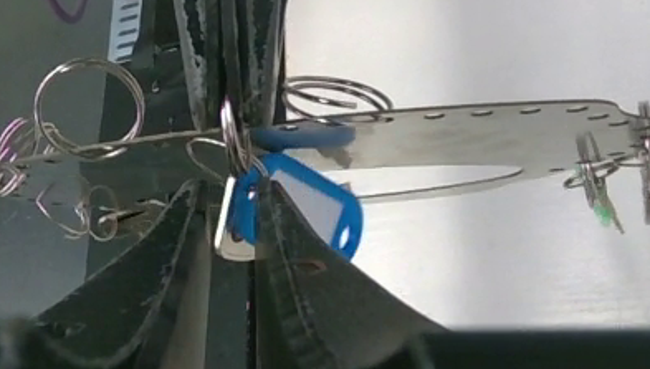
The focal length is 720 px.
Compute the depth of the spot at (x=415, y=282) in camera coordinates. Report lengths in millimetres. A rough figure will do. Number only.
414
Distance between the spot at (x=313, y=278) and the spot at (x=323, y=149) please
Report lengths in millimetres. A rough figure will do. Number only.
71
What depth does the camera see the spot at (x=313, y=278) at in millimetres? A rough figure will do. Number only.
94
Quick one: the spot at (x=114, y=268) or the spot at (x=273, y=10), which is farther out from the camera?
spot at (x=273, y=10)
